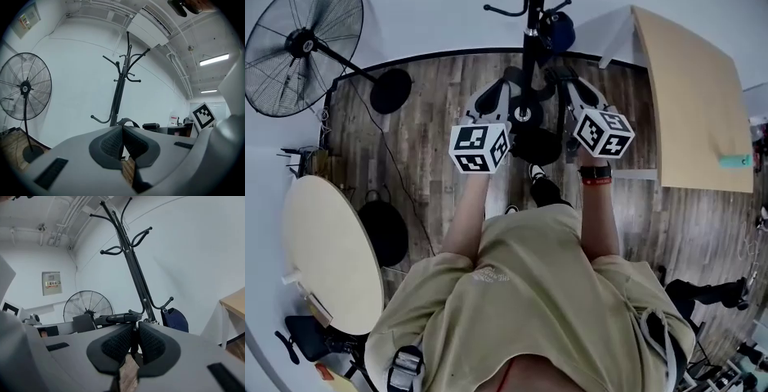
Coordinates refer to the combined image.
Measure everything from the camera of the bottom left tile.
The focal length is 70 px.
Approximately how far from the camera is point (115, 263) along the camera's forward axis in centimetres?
115.3

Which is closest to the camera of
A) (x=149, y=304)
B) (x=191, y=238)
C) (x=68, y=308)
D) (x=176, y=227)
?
(x=149, y=304)

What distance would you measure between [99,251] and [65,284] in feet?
4.41

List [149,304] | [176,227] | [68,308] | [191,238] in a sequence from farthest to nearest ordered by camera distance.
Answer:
[68,308], [176,227], [191,238], [149,304]

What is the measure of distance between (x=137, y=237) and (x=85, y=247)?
4.906 ft

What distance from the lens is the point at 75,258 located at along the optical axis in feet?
6.86

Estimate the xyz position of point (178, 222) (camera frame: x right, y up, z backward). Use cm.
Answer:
(66.1, 87.6, -48.6)

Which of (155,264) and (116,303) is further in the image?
(116,303)

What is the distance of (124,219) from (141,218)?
35.3 centimetres

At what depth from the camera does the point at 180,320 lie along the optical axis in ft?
0.92

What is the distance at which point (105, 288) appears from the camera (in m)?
1.37

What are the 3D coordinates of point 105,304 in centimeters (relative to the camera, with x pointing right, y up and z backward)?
(-29.4, -18.4, -129.9)

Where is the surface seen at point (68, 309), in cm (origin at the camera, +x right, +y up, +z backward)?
(-94.2, -28.8, -116.8)

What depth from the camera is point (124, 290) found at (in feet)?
3.69

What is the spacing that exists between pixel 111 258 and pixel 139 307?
92.1cm

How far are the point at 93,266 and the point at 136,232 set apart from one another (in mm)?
1119

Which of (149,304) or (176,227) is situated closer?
(149,304)

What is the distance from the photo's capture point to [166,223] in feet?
1.91

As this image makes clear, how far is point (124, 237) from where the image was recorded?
0.33m

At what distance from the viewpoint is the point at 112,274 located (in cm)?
121.6

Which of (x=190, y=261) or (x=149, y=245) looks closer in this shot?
(x=190, y=261)

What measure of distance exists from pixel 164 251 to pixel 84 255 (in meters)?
1.91

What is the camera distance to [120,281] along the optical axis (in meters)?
1.15
